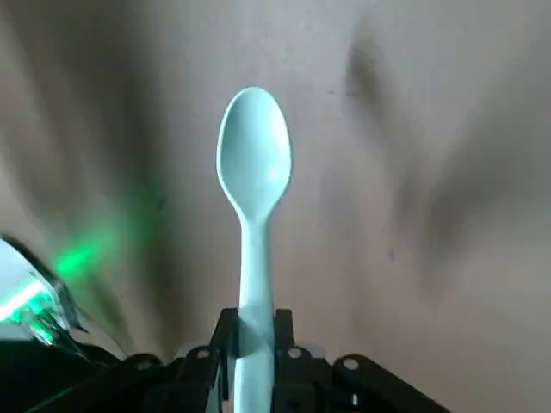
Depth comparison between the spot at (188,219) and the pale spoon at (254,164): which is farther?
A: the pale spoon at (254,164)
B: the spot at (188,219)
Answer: B
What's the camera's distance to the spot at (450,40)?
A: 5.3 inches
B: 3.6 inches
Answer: A
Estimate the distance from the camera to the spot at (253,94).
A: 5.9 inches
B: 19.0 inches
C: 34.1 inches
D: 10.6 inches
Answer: A
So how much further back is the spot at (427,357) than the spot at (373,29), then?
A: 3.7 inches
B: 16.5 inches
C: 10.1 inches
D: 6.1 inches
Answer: A
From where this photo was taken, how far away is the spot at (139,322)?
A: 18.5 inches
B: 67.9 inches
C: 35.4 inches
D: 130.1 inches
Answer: A
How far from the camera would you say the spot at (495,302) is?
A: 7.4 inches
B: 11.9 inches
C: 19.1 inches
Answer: A
